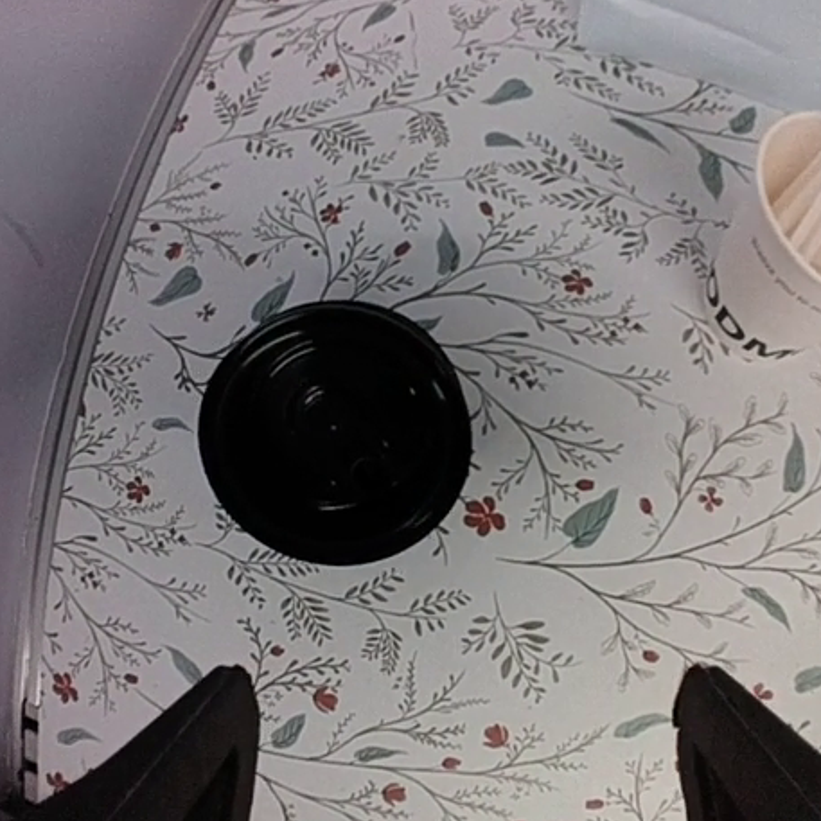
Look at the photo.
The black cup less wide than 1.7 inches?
Nope

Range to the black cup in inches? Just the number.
8.7

